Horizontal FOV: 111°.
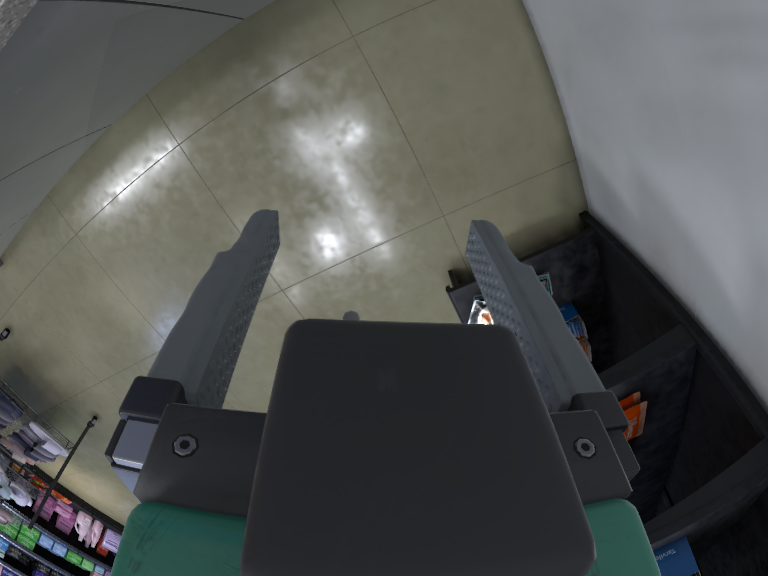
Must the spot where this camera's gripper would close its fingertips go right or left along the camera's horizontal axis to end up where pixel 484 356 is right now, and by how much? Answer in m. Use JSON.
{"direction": "right", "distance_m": 0.016}

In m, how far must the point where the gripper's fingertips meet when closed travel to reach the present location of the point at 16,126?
0.610

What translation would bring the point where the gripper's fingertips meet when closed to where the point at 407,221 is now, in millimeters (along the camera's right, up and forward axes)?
(77, 182, 1050)

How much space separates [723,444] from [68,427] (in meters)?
3.110

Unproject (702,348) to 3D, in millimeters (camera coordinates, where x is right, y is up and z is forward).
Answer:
(678, -129, 649)

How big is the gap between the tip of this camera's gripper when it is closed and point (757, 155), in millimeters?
576

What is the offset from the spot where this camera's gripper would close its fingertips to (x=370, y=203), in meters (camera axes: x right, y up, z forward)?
(-0.037, 0.231, 1.012)

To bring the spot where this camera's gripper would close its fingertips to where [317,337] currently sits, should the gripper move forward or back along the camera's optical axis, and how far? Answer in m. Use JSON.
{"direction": "back", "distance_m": 0.119}

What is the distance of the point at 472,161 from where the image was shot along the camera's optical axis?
111.2 cm

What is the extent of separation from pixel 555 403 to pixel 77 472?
354.3 centimetres

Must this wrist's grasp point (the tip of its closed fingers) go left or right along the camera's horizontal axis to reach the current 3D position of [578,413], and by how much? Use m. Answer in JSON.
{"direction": "right", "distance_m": 0.041}

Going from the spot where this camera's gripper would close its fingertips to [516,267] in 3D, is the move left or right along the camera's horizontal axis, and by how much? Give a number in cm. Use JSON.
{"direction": "right", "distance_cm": 4.9}

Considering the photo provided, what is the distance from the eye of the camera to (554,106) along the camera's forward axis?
1.014 metres

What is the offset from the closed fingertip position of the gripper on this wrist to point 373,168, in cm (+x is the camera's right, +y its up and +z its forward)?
(-2.6, 32.3, 95.1)

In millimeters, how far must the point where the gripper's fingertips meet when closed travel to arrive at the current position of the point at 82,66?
562

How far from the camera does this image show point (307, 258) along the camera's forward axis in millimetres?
1277

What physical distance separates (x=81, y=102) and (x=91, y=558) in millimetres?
3881

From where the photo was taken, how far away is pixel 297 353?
0.045 meters

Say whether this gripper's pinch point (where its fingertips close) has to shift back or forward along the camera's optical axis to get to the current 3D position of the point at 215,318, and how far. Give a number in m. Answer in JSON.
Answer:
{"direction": "back", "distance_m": 0.069}

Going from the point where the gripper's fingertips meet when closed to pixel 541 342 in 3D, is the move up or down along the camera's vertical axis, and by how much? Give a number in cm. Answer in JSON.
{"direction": "down", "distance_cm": 3.9}
